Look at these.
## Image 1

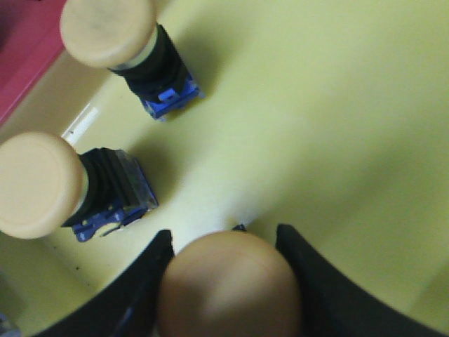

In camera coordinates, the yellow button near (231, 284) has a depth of eight centimetres.
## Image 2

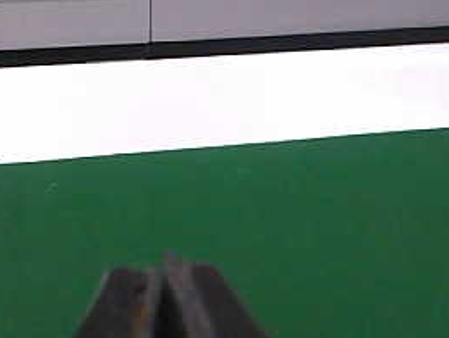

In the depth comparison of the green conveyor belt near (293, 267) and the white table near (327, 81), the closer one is the green conveyor belt.
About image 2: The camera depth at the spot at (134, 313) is ten centimetres.
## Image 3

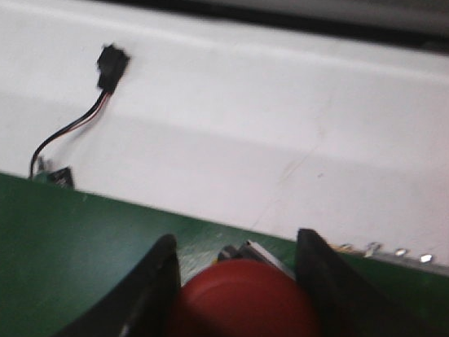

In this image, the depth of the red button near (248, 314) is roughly nine centimetres.
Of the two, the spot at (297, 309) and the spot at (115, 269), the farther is the spot at (115, 269).
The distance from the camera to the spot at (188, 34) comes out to thirty-five centimetres.
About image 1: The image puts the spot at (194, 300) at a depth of eight centimetres.
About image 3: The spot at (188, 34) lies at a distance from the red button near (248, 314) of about thirty centimetres.
